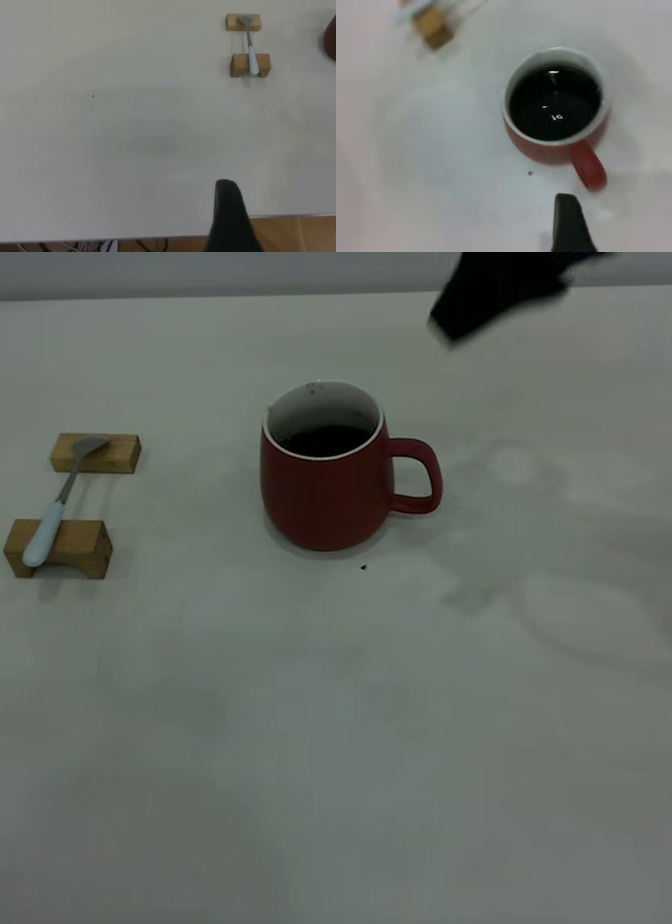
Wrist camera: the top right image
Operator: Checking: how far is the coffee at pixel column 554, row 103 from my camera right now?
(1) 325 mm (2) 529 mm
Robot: (1) 325 mm
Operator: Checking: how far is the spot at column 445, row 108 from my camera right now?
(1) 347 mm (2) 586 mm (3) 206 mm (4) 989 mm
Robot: (1) 347 mm
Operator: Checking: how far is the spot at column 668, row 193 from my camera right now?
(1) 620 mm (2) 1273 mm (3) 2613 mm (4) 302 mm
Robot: (4) 302 mm
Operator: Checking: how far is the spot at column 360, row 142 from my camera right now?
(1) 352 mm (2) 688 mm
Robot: (1) 352 mm
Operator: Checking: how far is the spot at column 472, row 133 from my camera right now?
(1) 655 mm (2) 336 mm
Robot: (2) 336 mm
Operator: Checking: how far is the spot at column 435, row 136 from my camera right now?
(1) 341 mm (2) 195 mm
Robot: (1) 341 mm
